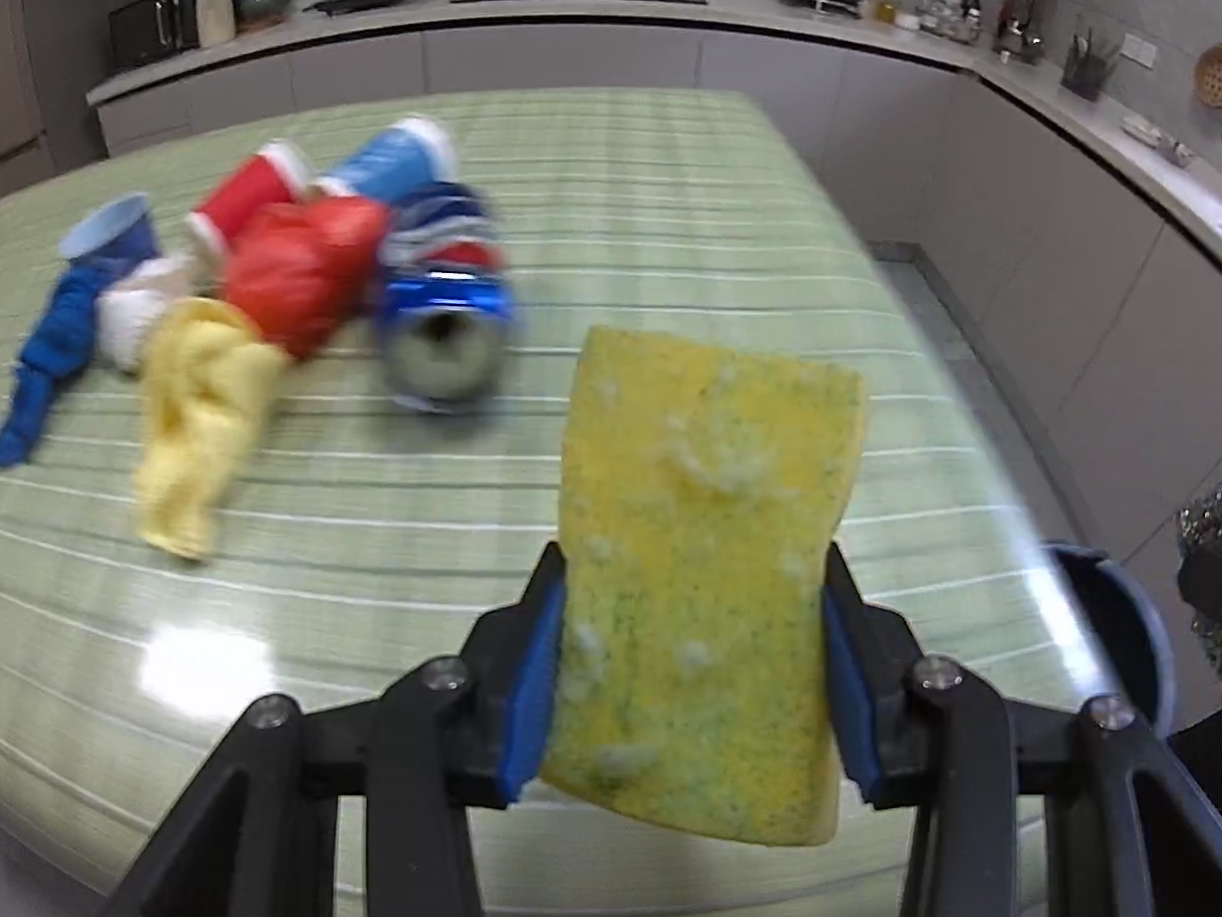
Prompt: What's the minimum gripper opening that fits around the yellow sponge near column 706, row 582? Use a full sentence.
Response: In reality, the yellow sponge near column 706, row 582 is 4.6 cm wide.

Prompt: Tell me: the red bag near column 306, row 272 or the yellow cloth near column 192, row 412, which is nearer the camera? Use a full sentence.
Response: In the comparison between the red bag near column 306, row 272 and the yellow cloth near column 192, row 412, the closer to the camera is the yellow cloth.

Prompt: Compute the depth of the yellow sponge near column 706, row 582 in camera coordinates. Use a full sentence.
Response: From where the picture was taken, the yellow sponge near column 706, row 582 is about 10.5 cm away.

Prompt: Find the real distance, not the image one, between the yellow cloth near column 192, row 412 and the yellow sponge near column 706, row 582. Use a full sentence.
Response: The distance of the yellow cloth near column 192, row 412 from the yellow sponge near column 706, row 582 is about 22.0 cm.

Prompt: depth of the blue soda can near column 445, row 321
Use a full sentence.
Response: From where the picture was taken, the blue soda can near column 445, row 321 is about 21.5 cm away.

Prompt: Depth reading at the green checked table near column 605, row 223? Use a full sentence.
Response: The depth of the green checked table near column 605, row 223 is 37.3 cm.

